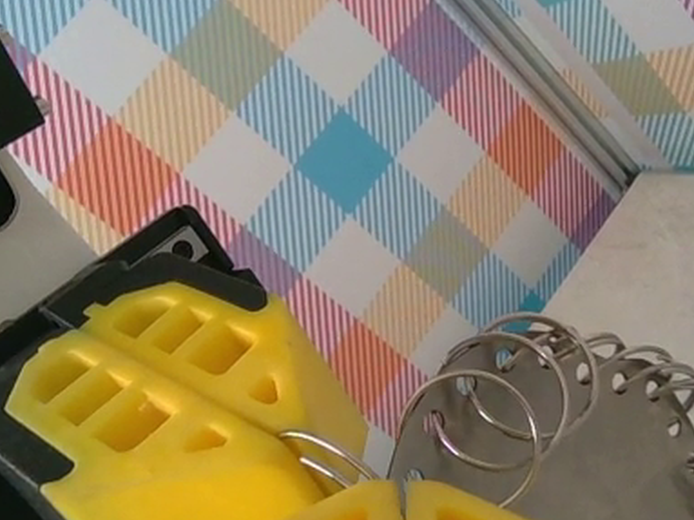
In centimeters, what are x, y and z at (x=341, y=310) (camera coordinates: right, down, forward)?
(-0.5, 5.9, 84.1)

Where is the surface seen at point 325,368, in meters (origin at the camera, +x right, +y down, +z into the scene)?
(-0.004, 0.020, 0.129)

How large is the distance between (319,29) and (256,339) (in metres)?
0.720

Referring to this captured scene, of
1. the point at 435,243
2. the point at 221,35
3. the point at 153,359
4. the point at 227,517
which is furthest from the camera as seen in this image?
the point at 435,243

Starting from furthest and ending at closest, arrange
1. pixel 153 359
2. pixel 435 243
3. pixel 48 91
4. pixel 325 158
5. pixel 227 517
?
pixel 435 243 → pixel 325 158 → pixel 48 91 → pixel 153 359 → pixel 227 517

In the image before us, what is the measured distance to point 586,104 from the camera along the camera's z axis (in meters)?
0.882

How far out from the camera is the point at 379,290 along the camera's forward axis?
0.855 metres

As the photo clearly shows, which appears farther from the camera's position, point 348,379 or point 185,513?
point 348,379

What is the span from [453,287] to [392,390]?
0.149 m

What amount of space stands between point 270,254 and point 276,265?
0.046 feet

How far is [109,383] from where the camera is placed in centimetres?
12.7

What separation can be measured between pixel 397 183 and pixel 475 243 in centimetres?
13.2

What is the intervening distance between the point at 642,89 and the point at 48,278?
75.6cm

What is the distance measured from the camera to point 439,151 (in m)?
0.859

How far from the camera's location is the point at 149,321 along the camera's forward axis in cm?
14.3

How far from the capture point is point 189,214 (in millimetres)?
193

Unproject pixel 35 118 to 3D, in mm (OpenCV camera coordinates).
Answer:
(-70, -32, 165)

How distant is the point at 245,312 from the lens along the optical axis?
0.433 ft

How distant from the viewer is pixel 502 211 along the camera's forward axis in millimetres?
900

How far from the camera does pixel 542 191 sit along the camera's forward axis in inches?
36.12

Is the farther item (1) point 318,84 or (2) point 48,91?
(1) point 318,84

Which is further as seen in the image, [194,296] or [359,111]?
[359,111]

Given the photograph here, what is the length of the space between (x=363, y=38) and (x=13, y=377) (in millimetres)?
732
